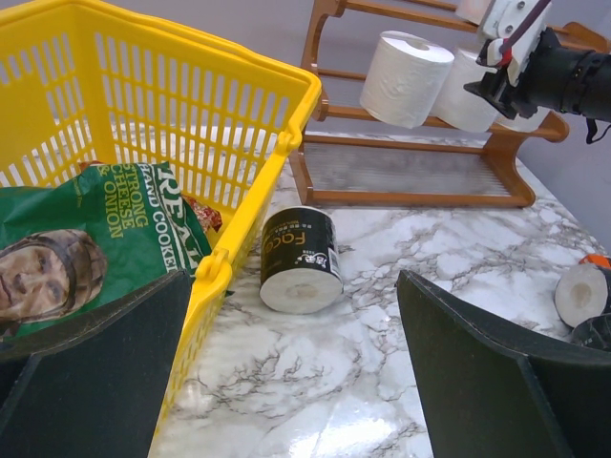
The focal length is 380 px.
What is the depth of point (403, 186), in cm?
73.6
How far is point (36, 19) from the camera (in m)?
0.39
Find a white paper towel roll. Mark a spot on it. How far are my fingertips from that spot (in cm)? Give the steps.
Where the fingertips would meet: pixel (292, 280), depth ≈ 14.9 cm
White paper towel roll: pixel (410, 67), depth ≈ 50.5 cm
Ahead = object depth - fingertip depth = 50.5 - 14.9 = 35.6 cm
Right of the fingertips ≈ 14.6 cm
Down from the fingertips ≈ -24.5 cm
Distance = √(ahead² + right² + down²) = √(35.6² + 14.6² + (-24.5)²) = 45.6 cm
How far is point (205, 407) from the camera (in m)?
0.39
